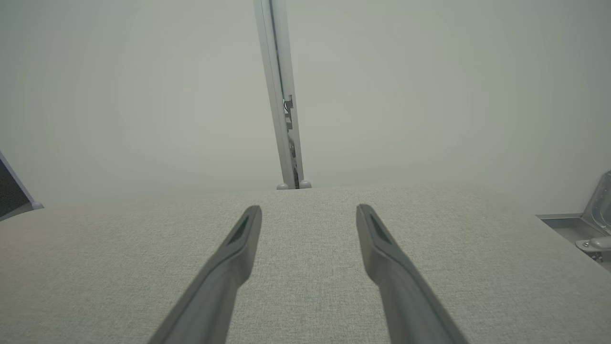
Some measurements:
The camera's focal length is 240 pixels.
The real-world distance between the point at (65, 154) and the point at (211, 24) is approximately 26.1 inches.
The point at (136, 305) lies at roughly 9.4 inches from the camera.
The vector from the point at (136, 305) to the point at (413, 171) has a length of 28.6 inches.
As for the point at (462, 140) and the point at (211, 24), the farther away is the point at (462, 140).
